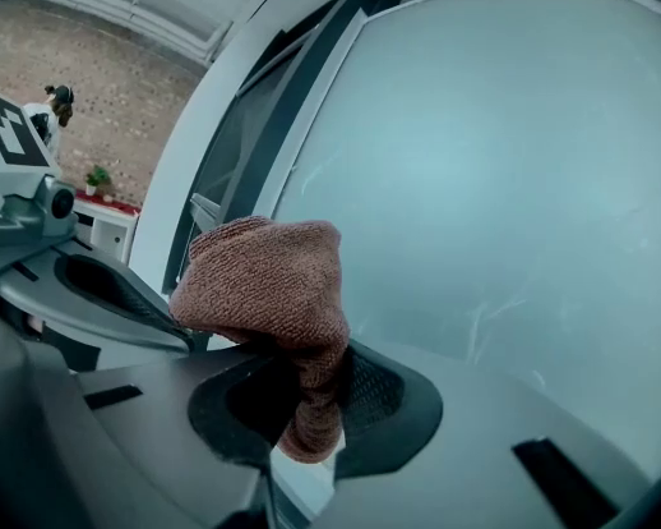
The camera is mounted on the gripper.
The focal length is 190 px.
[request] Can you estimate how far pixel <300, 263> is from the cloth near <266, 280>?
[reply] 0.017m
[request] Can you estimate how far pixel <397, 192> is from pixel <411, 279>?
A. 0.130m B. 0.194m C. 0.288m
[reply] A.
[request] Can you estimate how far pixel <273, 191> is from pixel <361, 198>?
A. 0.154m B. 0.431m C. 0.257m D. 0.721m
[reply] C.
[request] Can you estimate how far pixel <346, 256> is from pixel <248, 237>?
A. 0.244m B. 0.113m
[reply] A.
[request] Work out how far the cloth near <266, 280> is from the camera's viewpoint.
A. 0.074m B. 0.238m C. 0.427m D. 0.133m
[reply] A.
[request] Relative to the camera, is pixel <411, 279> farther off than pixel <346, 256>?
A. No B. Yes
[reply] A.
[request] Say which is nearer to the lens: pixel <273, 191> or pixel <300, 263>.
A. pixel <273, 191> B. pixel <300, 263>
[reply] B.
[request] What's the camera's distance to pixel <397, 192>?
A. 0.269m B. 0.166m
[reply] A.
